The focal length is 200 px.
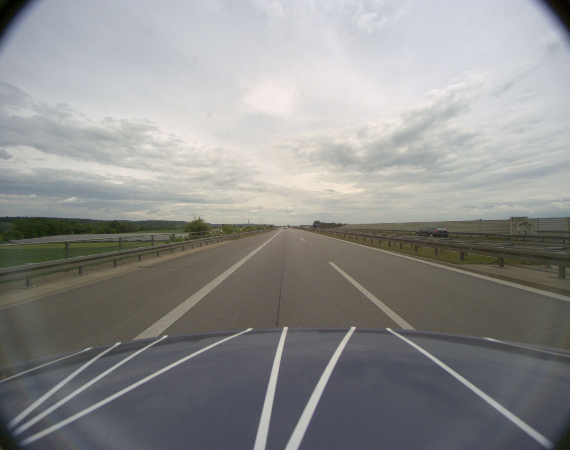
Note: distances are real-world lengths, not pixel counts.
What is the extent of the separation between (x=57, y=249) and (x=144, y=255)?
2760 millimetres

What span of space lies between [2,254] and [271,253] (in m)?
9.69

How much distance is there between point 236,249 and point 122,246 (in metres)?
6.90

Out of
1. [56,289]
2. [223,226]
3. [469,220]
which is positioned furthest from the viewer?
[223,226]

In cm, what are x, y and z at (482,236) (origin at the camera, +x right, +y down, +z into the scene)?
(2342, 114, 2387)

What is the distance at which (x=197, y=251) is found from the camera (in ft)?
46.3

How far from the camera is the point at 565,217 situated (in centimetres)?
1633

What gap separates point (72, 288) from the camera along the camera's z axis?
579 centimetres

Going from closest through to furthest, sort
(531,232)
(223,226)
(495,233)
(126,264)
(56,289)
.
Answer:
(56,289), (126,264), (531,232), (495,233), (223,226)

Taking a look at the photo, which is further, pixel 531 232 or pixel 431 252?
pixel 531 232

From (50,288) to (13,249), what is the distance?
4.71 ft

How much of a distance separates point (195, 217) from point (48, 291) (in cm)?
1943

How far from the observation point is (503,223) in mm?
21973

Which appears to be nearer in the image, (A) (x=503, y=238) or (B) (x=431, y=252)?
(B) (x=431, y=252)

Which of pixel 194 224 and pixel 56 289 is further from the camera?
pixel 194 224

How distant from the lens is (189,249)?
15.0m

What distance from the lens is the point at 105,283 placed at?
6.42 m

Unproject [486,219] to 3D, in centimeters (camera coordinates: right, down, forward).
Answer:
(2356, -88, 2349)

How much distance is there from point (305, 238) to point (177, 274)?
18.7 meters

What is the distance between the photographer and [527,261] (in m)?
5.09

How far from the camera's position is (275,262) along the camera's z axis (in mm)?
9224

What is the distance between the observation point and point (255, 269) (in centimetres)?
780

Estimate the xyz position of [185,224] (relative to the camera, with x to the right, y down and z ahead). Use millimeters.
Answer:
(-12281, -356, 24468)
